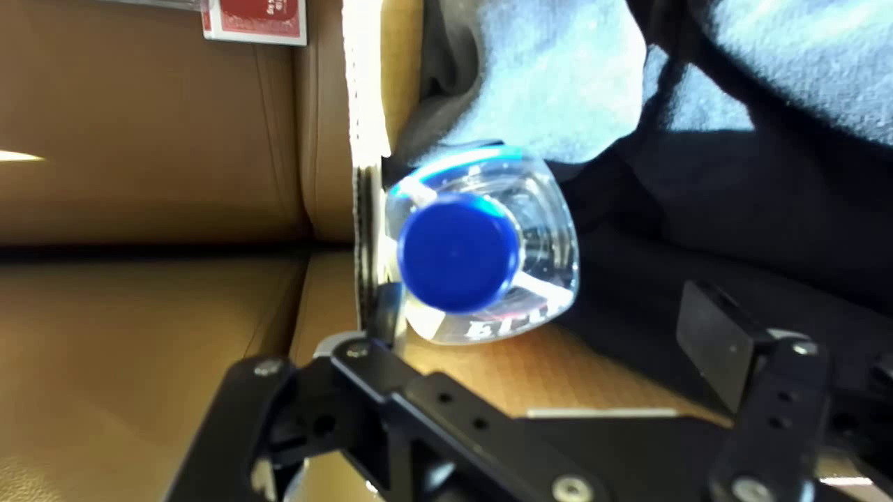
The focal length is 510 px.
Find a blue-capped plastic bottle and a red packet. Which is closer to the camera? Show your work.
Blue-capped plastic bottle: at (478, 246), depth ≈ 13.7 cm
Red packet: at (265, 21), depth ≈ 35.3 cm
Compare the depths: 13.7 < 35.3
Closer to the camera: blue-capped plastic bottle
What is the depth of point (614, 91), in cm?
17.7
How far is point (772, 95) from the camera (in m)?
0.20
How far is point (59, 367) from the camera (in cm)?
27.2
